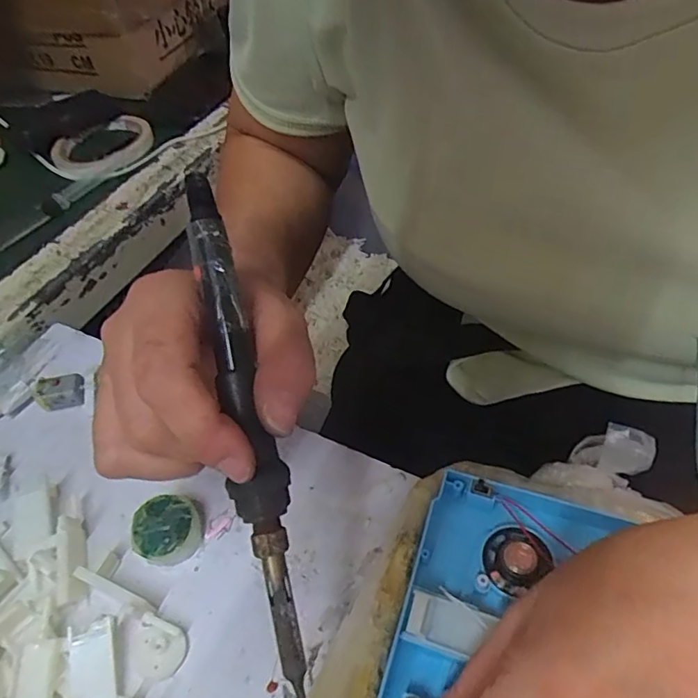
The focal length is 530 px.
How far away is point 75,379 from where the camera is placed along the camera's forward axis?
33.5cm

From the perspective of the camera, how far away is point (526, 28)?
19.8 centimetres

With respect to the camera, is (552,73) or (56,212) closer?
(552,73)

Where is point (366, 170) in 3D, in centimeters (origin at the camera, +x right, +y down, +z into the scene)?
(1.0, -10.3, 30.8)

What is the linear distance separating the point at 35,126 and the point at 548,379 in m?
0.561

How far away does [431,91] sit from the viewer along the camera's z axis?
0.237 metres

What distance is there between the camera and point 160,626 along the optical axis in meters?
0.249

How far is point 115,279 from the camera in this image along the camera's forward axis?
44.7 cm

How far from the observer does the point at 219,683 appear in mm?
239

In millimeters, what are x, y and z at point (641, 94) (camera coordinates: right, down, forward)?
(103, -90, 188)

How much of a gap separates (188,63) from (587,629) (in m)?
0.712

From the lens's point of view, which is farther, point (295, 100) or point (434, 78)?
point (295, 100)

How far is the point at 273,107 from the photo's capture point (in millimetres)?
342

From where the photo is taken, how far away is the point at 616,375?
318mm

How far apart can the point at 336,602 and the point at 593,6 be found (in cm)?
26.6

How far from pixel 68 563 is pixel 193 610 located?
66 mm

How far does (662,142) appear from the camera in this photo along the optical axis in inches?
7.55

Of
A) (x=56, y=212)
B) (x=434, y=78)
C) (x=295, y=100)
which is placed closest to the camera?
(x=434, y=78)

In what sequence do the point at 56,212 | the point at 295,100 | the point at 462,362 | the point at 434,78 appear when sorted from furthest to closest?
the point at 56,212
the point at 462,362
the point at 295,100
the point at 434,78

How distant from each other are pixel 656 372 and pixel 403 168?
0.602 ft

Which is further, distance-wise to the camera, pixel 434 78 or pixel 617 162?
pixel 434 78

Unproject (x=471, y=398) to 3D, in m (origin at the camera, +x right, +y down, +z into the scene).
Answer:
(0.084, 0.034, 0.364)

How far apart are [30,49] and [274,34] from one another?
0.426m
